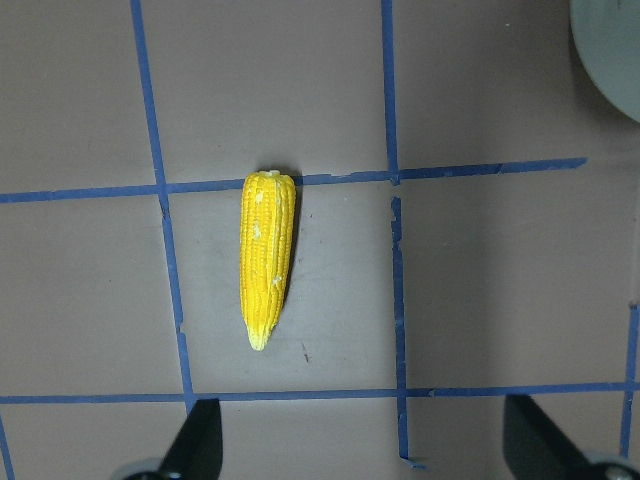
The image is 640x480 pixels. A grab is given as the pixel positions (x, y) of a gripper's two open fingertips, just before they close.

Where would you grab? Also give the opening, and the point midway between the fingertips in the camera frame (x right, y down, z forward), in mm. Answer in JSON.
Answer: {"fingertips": [[233, 256], [300, 265]], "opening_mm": 68, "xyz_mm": [-56, 20, 465]}

